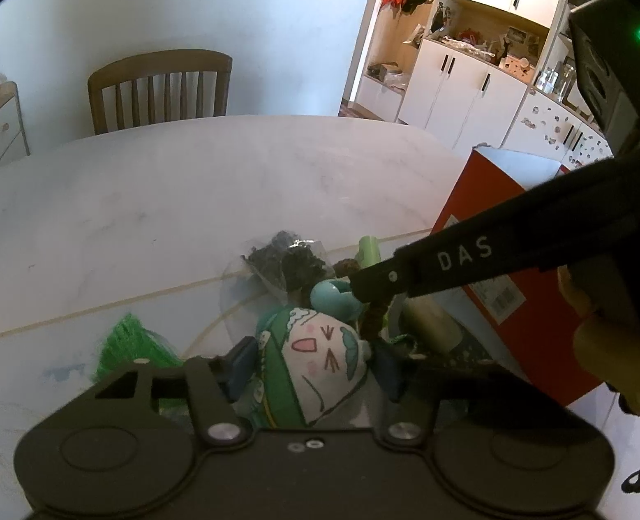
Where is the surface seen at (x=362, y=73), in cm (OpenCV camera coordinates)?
(42.6, -185.1, 262.4)

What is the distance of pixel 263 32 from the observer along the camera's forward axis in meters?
0.853

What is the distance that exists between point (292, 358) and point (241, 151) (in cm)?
28.8

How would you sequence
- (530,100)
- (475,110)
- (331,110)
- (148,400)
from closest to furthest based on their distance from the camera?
(148,400), (331,110), (530,100), (475,110)

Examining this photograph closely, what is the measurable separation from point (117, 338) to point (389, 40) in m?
3.246

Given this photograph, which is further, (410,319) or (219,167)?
(219,167)

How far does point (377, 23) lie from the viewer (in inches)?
87.90

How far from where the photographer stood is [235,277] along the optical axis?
21.6 cm

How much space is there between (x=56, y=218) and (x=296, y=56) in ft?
3.547

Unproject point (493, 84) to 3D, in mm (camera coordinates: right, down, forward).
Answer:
(1174, -1199, 1578)

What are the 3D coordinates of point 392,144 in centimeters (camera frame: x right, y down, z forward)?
(11.5, -18.3, 45.3)

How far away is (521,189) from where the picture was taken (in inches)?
7.35

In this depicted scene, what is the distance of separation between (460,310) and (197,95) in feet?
3.172

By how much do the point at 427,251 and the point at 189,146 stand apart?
33.3 cm

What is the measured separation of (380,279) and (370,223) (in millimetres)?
175

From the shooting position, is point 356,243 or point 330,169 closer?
point 356,243

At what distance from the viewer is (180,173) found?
290mm

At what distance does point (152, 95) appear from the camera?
75.7 centimetres

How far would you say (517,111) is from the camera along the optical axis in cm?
150.9

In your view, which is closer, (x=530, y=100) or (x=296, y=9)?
(x=296, y=9)

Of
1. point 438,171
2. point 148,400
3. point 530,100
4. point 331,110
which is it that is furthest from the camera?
point 530,100

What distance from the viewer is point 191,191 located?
273mm

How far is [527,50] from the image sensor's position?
145.7cm
